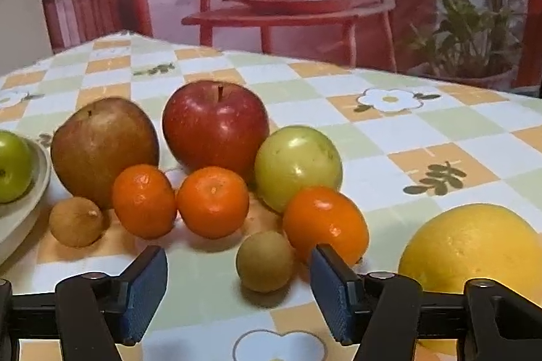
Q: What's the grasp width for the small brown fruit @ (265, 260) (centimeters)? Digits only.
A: 2.7
